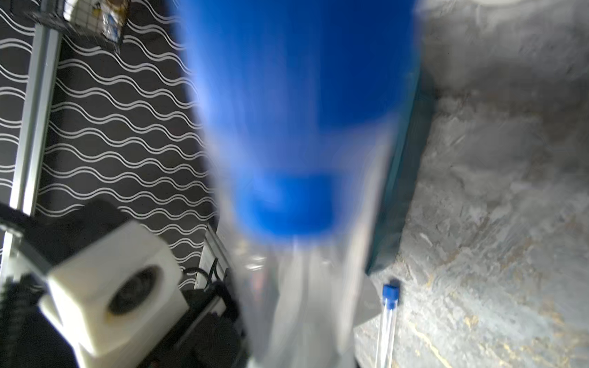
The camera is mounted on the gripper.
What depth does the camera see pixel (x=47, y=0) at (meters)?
0.40

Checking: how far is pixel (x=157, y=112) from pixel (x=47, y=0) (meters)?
0.24

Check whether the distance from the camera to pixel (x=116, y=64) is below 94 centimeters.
Yes

